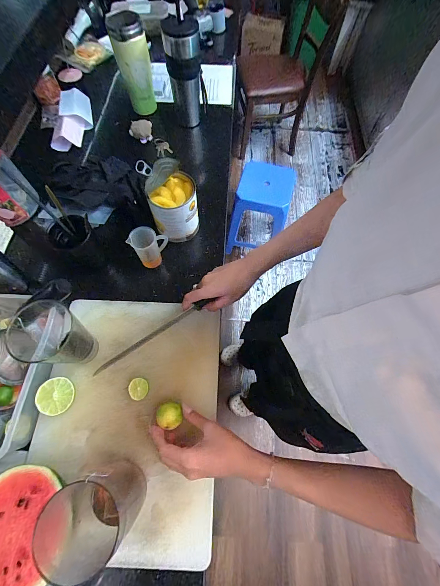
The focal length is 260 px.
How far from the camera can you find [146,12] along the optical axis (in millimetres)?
894

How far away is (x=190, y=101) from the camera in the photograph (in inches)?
27.26

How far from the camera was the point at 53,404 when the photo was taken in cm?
41.4

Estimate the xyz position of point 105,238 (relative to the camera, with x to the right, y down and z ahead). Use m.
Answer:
(-0.257, -0.122, 0.581)

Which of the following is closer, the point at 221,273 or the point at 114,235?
the point at 221,273

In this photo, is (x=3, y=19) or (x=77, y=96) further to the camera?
(x=3, y=19)

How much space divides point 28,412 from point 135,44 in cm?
81.2

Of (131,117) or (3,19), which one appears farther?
(3,19)

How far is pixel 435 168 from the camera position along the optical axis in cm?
17.6

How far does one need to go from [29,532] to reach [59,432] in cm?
12.5

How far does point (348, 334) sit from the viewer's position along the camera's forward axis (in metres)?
0.228

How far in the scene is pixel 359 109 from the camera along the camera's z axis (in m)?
2.043

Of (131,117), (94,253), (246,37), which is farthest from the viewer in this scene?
(246,37)

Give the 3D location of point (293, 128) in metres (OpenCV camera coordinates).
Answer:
(0.549, -1.233, 1.951)

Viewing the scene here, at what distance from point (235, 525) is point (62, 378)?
3.503ft

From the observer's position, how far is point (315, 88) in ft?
7.054

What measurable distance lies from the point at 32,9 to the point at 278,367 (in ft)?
4.845

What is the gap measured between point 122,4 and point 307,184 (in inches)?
53.22

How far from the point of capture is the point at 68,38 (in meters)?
0.788

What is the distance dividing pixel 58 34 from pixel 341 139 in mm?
1929

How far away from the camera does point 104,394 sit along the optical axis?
0.455m

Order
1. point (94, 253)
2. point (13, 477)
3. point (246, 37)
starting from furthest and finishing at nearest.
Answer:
point (246, 37) > point (94, 253) > point (13, 477)

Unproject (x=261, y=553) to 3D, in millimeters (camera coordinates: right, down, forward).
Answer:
(161, 1018, 1014)
